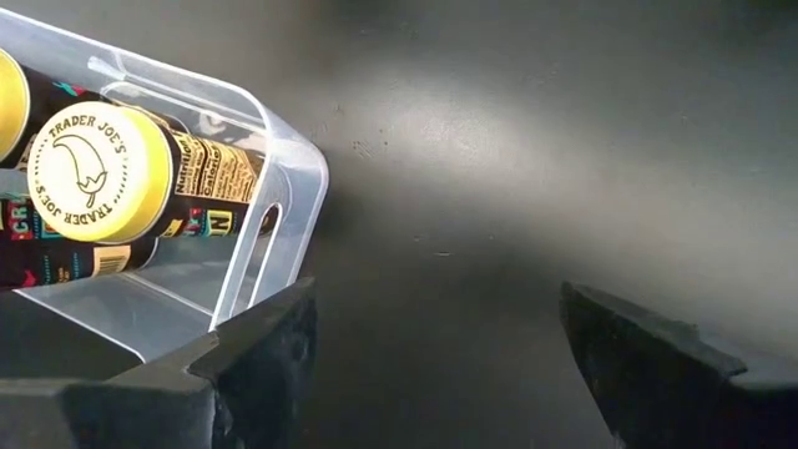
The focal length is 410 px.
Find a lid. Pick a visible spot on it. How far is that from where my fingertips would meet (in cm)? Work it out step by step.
Where the fingertips would meet: at (443, 295), depth ≈ 10.9 cm
Lid: at (101, 157), depth ≈ 13.6 cm
Ahead = object depth − fingertip depth = 13.6 − 10.9 = 2.7 cm
Right of the fingertips ≈ -11.4 cm
Down from the fingertips ≈ -4.2 cm
Total distance = √(ahead² + right² + down²) = √(2.7² + (-11.4)² + (-4.2)²) = 12.4 cm
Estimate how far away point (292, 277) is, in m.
0.243
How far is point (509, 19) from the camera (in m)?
0.221
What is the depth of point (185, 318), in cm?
24.8
